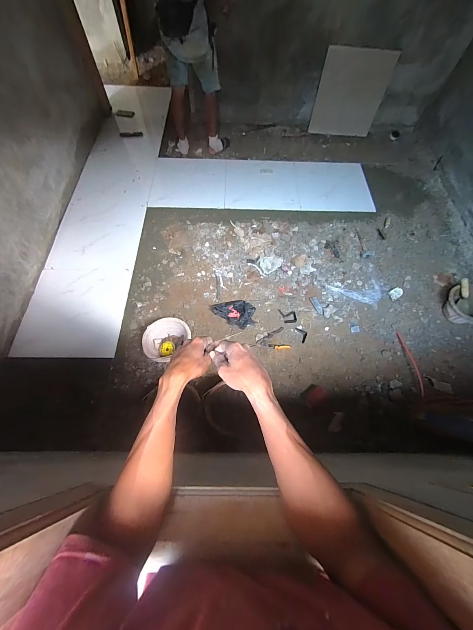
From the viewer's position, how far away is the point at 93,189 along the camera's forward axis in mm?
1837

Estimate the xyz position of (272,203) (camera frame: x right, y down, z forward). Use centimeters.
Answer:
(27.9, -85.2, 191.3)

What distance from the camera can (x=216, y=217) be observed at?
188.7 cm

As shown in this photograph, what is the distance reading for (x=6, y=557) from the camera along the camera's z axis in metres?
0.208

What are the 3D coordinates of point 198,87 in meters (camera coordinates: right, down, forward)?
(-0.268, -1.600, 1.764)

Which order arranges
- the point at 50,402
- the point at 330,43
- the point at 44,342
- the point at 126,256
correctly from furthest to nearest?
1. the point at 330,43
2. the point at 126,256
3. the point at 44,342
4. the point at 50,402

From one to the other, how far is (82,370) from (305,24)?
8.997 feet

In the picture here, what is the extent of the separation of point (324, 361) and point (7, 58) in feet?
7.706

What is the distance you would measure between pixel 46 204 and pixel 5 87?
0.562 m

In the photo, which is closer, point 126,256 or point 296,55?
point 126,256

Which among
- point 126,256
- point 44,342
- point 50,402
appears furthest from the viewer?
point 126,256

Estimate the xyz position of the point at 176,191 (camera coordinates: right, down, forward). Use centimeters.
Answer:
(-46.6, -95.5, 194.1)

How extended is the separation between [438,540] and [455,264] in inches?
82.85

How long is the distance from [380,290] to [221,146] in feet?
5.620

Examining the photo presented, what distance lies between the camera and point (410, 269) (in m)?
1.736

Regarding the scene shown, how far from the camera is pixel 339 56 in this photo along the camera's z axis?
1918mm

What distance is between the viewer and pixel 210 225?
1862mm

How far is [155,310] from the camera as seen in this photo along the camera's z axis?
1552 mm

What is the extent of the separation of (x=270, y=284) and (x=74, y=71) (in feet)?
6.718

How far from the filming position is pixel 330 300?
162.5cm

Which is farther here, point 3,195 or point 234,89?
point 234,89

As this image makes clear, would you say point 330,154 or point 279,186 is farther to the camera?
point 330,154

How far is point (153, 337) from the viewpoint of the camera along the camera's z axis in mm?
1367
